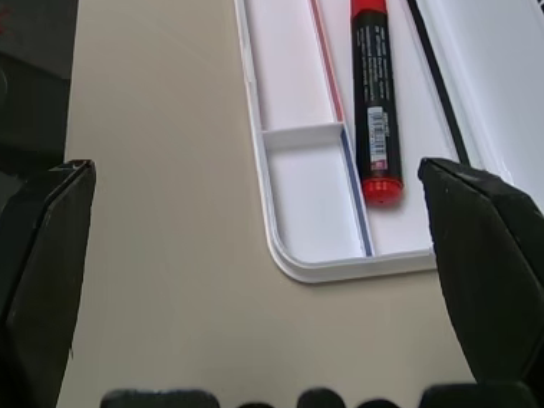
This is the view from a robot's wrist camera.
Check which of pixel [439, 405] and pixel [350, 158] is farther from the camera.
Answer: Farther: pixel [350, 158]
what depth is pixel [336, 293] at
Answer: It's about 9.1 inches away.
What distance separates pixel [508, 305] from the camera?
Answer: The camera is 3.6 inches from pixel [508, 305].
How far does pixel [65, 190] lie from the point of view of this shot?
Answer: Around 4.0 inches.
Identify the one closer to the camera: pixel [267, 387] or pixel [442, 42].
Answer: It looks like pixel [267, 387] is nearer.
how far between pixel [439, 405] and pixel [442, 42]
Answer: Straight line: 8.9 inches.
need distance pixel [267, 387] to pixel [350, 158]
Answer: My estimate is 3.8 inches.
